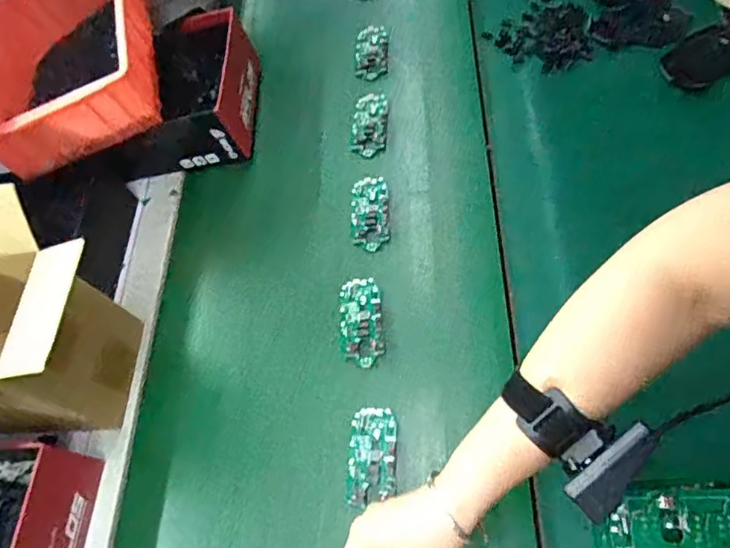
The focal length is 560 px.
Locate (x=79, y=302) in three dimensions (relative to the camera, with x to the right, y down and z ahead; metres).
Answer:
(-0.284, 0.029, 0.553)

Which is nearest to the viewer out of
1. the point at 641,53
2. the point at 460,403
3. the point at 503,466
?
the point at 503,466

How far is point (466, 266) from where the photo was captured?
2.017 feet

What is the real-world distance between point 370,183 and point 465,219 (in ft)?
0.402

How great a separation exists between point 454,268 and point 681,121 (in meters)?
0.396

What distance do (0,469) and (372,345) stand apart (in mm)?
418

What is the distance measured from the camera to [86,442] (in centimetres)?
60.7

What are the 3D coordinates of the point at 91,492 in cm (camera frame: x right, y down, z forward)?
(-27.0, 21.5, 54.8)

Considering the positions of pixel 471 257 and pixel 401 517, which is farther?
pixel 471 257

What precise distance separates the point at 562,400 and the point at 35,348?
1.294ft

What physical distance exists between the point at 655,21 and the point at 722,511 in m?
0.583

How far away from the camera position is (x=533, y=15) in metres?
0.724

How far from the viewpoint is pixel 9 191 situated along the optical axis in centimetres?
47.9

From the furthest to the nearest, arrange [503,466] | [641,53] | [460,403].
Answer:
[641,53] > [460,403] > [503,466]

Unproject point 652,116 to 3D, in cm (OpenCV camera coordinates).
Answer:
(37.3, -20.4, 72.0)

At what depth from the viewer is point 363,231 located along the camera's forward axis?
645 mm

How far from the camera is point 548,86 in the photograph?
0.714 metres

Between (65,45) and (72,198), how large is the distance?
241 mm

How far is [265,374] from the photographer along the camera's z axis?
607mm

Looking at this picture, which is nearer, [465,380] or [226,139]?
[465,380]

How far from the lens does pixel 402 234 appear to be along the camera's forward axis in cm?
63.5

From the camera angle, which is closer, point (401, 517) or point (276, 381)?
point (401, 517)

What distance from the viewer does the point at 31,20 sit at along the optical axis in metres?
0.730
